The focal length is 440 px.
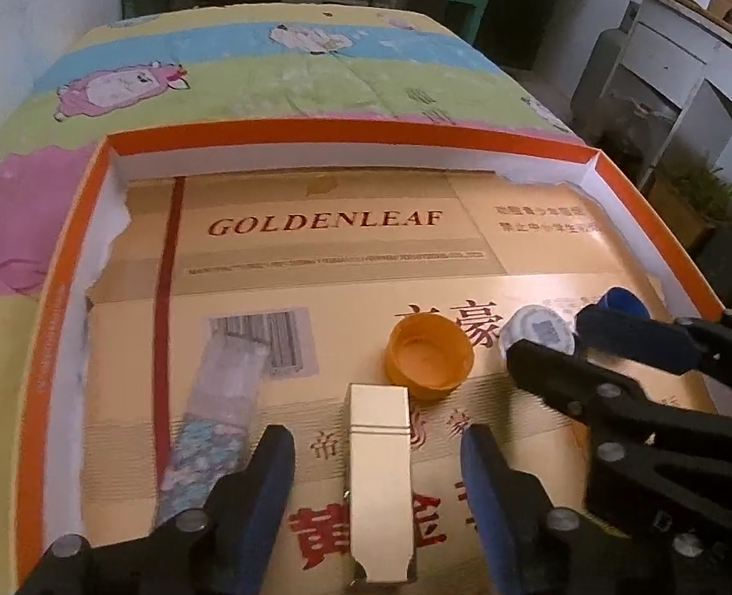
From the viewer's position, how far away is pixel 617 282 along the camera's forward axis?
21.0 cm

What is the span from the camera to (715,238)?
3.062ft

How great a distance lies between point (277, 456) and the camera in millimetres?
102

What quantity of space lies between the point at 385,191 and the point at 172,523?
18.7cm

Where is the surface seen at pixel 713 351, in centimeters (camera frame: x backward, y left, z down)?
(-12.5, -12.9, 1.8)

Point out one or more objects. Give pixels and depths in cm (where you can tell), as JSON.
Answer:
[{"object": "cartoon-print cloth", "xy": [271, 65], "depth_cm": 32.9}, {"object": "orange-rimmed tray", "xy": [72, 278], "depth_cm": 13.8}, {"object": "gold rectangular box", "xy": [380, 488], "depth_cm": 11.1}, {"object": "clear floral tube", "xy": [218, 403]}]

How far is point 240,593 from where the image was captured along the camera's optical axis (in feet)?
0.21

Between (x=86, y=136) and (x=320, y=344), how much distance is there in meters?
0.22

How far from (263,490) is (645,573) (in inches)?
3.19

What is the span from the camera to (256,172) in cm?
21.8

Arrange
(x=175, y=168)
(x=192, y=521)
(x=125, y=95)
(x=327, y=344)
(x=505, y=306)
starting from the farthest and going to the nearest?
(x=125, y=95) > (x=175, y=168) > (x=505, y=306) > (x=327, y=344) > (x=192, y=521)

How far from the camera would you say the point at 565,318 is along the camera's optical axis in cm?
18.4

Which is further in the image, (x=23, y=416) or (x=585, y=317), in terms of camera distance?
(x=585, y=317)

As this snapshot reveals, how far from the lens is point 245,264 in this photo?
0.575 feet

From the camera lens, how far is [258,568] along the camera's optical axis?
76 millimetres

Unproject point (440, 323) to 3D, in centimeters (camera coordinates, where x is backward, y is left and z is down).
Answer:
(-15.6, -2.7, 0.9)

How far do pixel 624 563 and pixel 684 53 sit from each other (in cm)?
140.5

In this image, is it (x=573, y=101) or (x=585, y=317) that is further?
(x=573, y=101)
